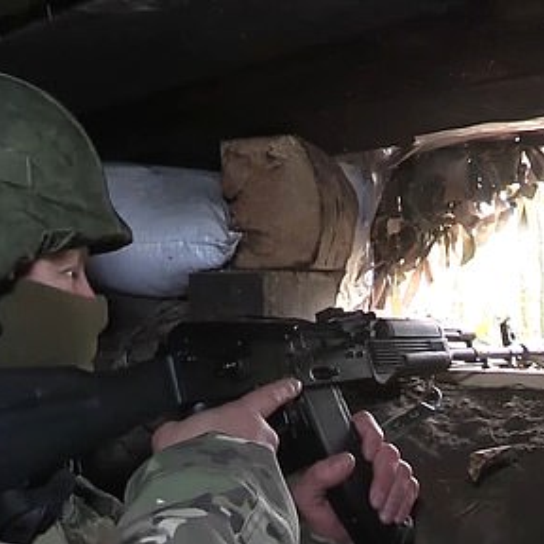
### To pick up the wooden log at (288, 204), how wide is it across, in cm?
18.7 cm

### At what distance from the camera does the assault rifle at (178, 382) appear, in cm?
148.9 cm

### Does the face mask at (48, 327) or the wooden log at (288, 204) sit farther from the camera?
The wooden log

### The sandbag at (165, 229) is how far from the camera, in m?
2.047 m

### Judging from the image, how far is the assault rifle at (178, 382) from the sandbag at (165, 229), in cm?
58.9 cm

